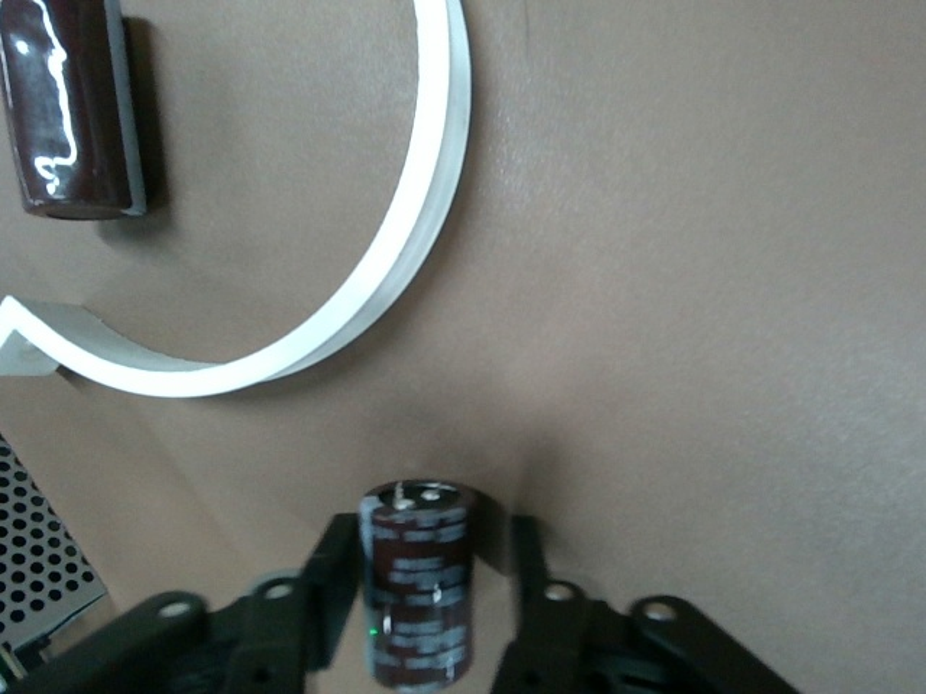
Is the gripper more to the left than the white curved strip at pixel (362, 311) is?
No.
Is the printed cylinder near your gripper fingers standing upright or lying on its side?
I can't tell for sure
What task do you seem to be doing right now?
I seem to be picking up or placing a small dark cylinder with my gripper.
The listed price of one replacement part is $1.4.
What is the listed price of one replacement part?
$1.4
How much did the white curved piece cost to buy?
The photo can't tell me that
